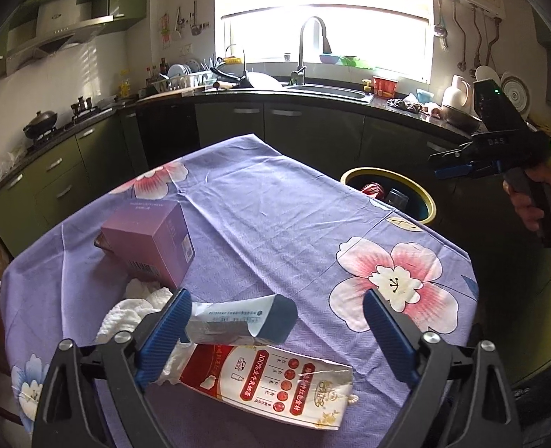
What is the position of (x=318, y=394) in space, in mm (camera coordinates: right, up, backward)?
(29, -113, -118)

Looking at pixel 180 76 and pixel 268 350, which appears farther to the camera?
pixel 180 76

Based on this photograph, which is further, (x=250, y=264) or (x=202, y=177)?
(x=202, y=177)

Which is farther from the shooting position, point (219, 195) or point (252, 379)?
point (219, 195)

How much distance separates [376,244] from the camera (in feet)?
0.889

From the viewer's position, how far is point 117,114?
1.260 m

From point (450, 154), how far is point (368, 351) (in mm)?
221

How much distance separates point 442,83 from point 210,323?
141.2cm

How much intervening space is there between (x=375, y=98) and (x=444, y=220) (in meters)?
0.605

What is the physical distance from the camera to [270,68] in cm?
120.6

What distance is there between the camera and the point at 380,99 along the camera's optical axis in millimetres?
855

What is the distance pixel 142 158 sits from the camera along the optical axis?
1430 mm

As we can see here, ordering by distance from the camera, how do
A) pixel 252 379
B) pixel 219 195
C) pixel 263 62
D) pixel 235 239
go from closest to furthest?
pixel 252 379 → pixel 235 239 → pixel 219 195 → pixel 263 62

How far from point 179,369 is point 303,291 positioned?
139 millimetres

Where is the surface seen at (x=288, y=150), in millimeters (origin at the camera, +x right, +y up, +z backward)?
(53, 307, -913)

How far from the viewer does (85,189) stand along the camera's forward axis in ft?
3.982

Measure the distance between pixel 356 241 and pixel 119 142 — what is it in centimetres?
182.9

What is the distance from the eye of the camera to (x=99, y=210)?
1.004ft

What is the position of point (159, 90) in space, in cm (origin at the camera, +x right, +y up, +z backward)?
(-83.3, 96.5, -127.3)

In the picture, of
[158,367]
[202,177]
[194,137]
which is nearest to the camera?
[158,367]

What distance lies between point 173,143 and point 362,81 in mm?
1151

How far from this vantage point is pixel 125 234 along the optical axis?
0.179 metres

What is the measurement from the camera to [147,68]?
1377 millimetres
